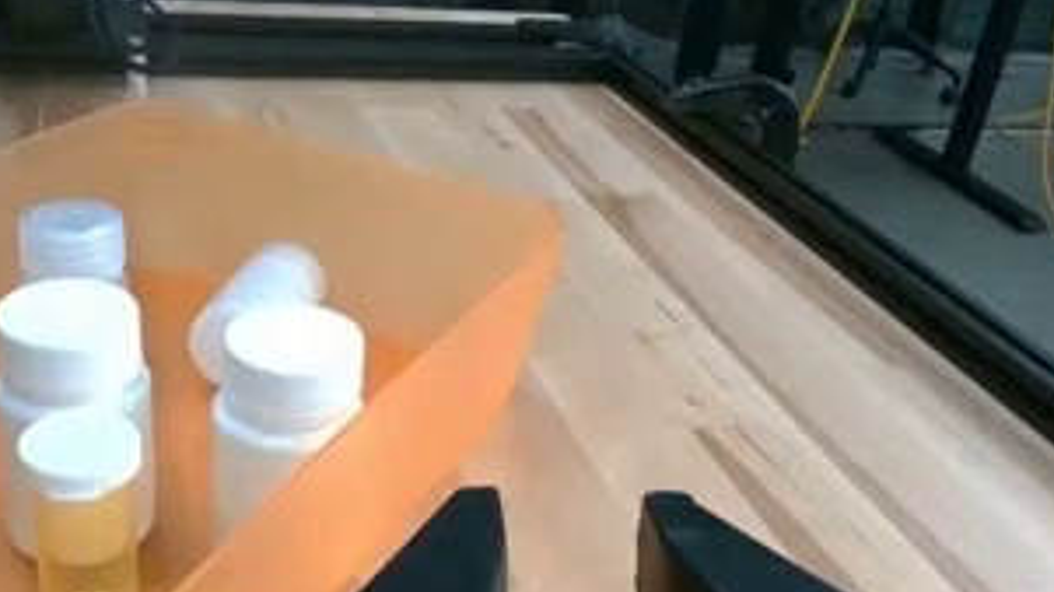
[request] Distance of the cap at pixel (82, 443) relative to the pill bottle at pixel (285, 278)? Reply in plain English.
[reply] Straight line: 159 mm.
[request] Is the width of the cap at pixel (82, 443) above 50 mm?
[reply] no
[request] Could you estimate how far the cap at pixel (82, 443) is from the camera? Reply in plain English.
[reply] The camera is 250 mm from the cap at pixel (82, 443).
[request] If you measured from the camera, would the pill bottle at pixel (285, 278) or the white bottle at pixel (292, 394) be closer? Reply in plain English.
[reply] It's the white bottle.
